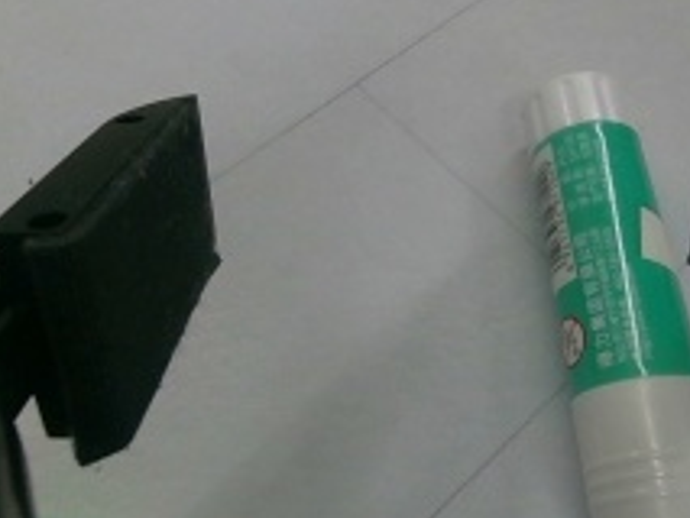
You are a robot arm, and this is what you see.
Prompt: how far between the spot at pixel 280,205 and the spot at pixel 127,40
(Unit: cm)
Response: 7.2

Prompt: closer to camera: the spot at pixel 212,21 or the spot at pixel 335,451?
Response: spot at pixel 335,451

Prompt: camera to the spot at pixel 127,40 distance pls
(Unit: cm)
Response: 20.1

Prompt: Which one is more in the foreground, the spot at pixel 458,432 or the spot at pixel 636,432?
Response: spot at pixel 636,432

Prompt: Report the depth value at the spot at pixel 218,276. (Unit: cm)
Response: 16.6

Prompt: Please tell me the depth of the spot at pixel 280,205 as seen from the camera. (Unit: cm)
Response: 17.3

